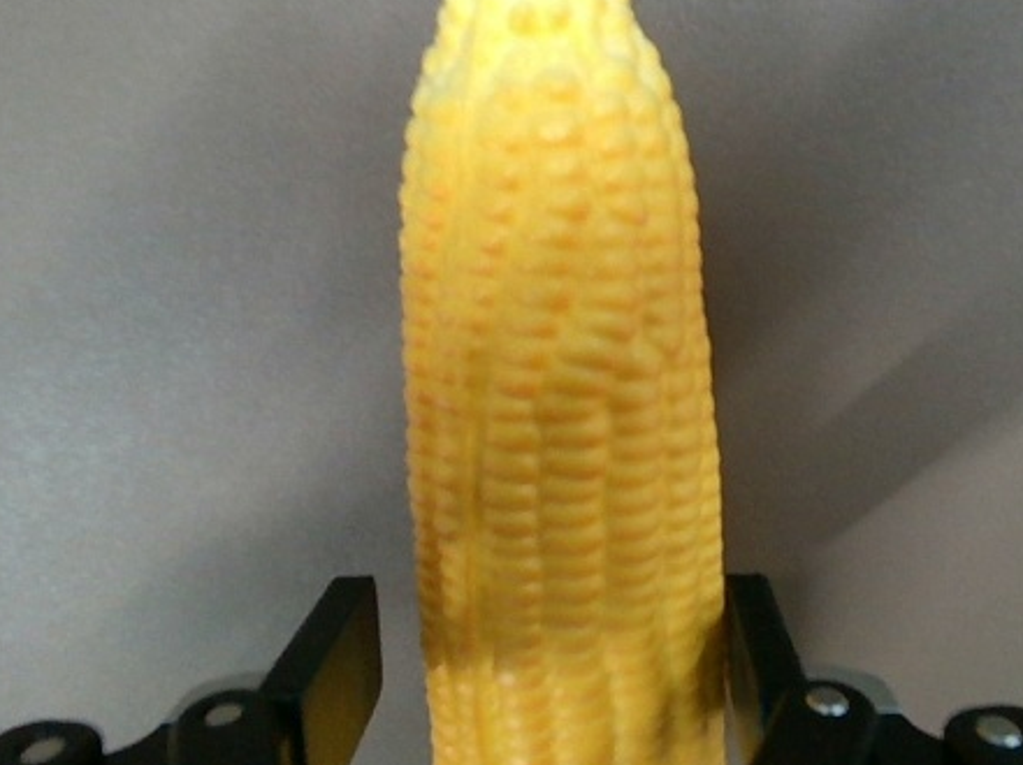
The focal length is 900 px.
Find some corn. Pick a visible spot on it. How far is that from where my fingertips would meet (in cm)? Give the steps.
Where the fingertips would meet: at (551, 610), depth ≈ 16.4 cm
Corn: at (555, 339), depth ≈ 12.6 cm
Ahead = object depth − fingertip depth = 12.6 − 16.4 = -3.8 cm
Right of the fingertips ≈ 0.3 cm
Down from the fingertips ≈ -5.2 cm
Distance = √(ahead² + right² + down²) = √((-3.8)² + 0.3² + (-5.2)²) = 6.4 cm
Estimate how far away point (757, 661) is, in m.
0.126
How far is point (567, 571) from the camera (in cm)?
13.2
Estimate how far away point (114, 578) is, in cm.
17.4
